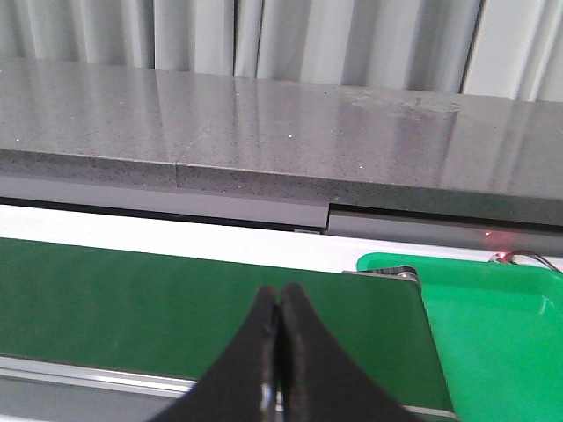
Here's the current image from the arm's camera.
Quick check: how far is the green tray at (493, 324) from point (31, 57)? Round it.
128 centimetres.
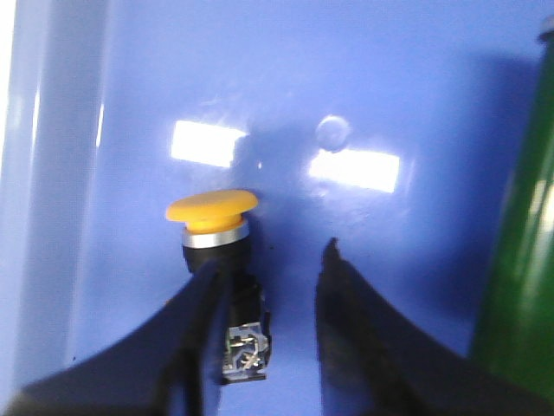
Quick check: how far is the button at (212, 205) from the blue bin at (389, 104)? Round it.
8 centimetres.
